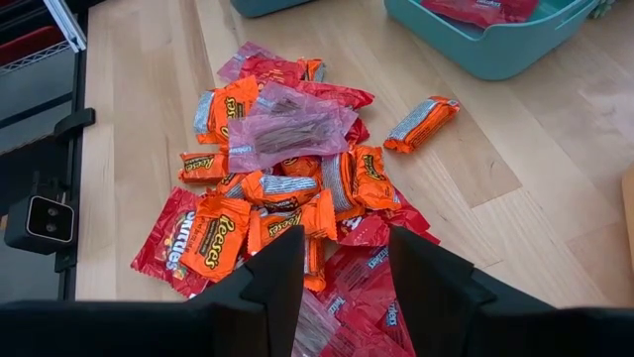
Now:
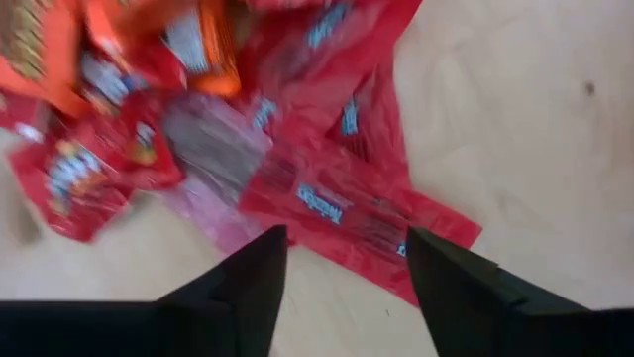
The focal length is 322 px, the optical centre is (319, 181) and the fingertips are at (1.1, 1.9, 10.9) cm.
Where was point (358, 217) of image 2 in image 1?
out of view
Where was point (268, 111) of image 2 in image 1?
[339, 304]
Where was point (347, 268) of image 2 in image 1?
out of view
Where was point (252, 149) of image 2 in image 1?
[325, 327]
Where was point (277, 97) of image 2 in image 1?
[346, 295]
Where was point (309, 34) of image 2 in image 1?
[370, 259]
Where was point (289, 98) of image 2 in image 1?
[353, 297]
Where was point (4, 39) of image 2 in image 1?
[206, 246]
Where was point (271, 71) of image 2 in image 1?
[344, 279]
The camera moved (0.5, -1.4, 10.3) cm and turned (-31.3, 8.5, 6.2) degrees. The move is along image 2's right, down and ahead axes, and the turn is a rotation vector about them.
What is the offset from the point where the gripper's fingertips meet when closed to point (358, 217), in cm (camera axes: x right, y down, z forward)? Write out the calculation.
Match in image 1: out of view, so can't triangulate
Depth ≈ 15.9 cm
Right of the camera = (x - centre x) × depth / focal length = (358 - 319) × 15.9 / 322 = 1.9 cm
Down from the camera = (y - centre y) × depth / focal length = (217 - 181) × 15.9 / 322 = 1.8 cm
Offset = (right, down, depth) - fingertips = (1.9, 1.8, 15.9) - (1.1, 1.9, 10.9) = (0.8, -0.1, 5.0) cm
Is that point where the fingertips would close? no
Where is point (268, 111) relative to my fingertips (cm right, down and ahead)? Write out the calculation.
Match in image 1: (339, 304)
Lens distortion: small, but there's too little parallax to triangulate reliably
Depth ≈ 15.7 cm
Right of the camera = (x - centre x) × depth / focal length = (268 - 319) × 15.7 / 322 = -2.5 cm
Down from the camera = (y - centre y) × depth / focal length = (111 - 181) × 15.7 / 322 = -3.4 cm
Offset = (right, down, depth) - fingertips = (-2.5, -3.4, 15.7) - (1.1, 1.9, 10.9) = (-3.6, -5.3, 4.8) cm
Is that point where the fingertips would close? no
